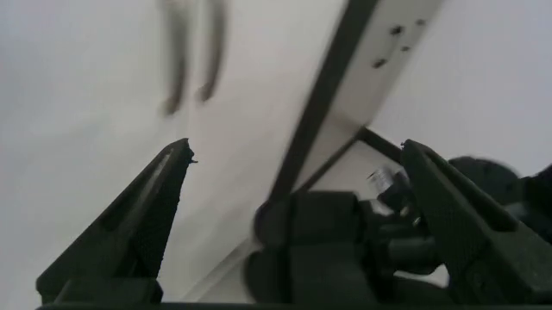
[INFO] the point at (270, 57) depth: 0.373m
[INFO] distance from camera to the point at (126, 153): 0.234m
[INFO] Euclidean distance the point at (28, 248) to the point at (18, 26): 0.146m
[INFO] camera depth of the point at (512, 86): 0.865m
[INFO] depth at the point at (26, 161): 0.173m
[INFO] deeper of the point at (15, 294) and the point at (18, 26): the point at (15, 294)
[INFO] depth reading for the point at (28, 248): 0.196m
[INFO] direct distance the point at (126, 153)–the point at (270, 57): 0.224m
